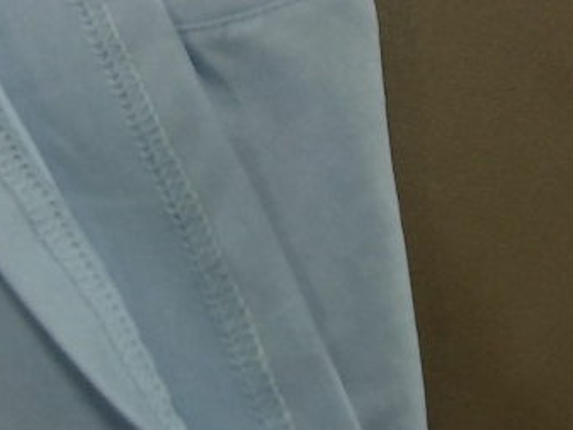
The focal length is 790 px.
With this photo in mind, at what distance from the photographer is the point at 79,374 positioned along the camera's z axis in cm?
16.9

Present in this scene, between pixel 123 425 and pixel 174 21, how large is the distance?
8.9 cm

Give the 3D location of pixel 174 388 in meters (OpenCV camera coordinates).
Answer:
(-0.023, 0.036, 0.166)

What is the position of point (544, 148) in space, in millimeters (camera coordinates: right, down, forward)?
(55, -14, 167)

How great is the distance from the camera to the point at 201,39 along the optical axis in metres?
0.18

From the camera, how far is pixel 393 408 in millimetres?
161

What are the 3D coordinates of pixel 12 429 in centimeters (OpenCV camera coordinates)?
(-5.8, 4.5, 16.9)

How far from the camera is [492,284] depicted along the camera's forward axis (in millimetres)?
164

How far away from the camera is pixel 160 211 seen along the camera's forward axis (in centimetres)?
17.1

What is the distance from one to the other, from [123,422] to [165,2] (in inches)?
3.65

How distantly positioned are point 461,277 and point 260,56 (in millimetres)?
65

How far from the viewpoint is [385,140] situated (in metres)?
0.17

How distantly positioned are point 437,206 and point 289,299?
0.04m

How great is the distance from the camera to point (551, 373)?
16.1cm

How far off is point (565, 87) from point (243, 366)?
9.1 cm

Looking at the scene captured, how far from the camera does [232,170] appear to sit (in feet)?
0.56

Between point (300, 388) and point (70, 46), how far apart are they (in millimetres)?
92

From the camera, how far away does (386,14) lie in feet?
0.57
